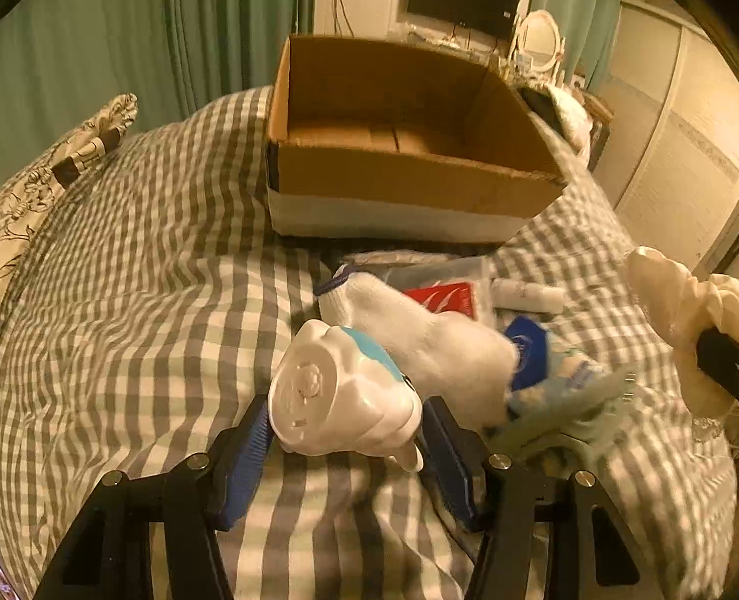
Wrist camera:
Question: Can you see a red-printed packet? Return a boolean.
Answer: True

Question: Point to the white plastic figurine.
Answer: (342, 399)

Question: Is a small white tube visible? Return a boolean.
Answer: True

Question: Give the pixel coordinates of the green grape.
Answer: There isn't a green grape in this view.

